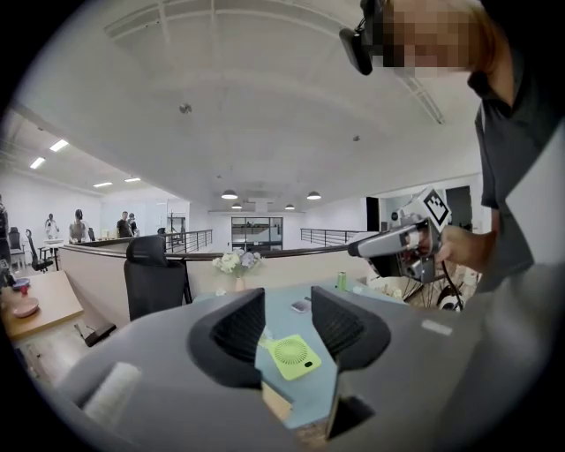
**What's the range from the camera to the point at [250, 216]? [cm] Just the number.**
719.6

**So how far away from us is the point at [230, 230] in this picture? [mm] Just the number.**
6896

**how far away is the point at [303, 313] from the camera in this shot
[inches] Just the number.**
24.0

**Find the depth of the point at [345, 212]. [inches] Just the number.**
202.6

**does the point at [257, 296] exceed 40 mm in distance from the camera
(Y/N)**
Y.

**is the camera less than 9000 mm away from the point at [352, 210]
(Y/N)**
Y.

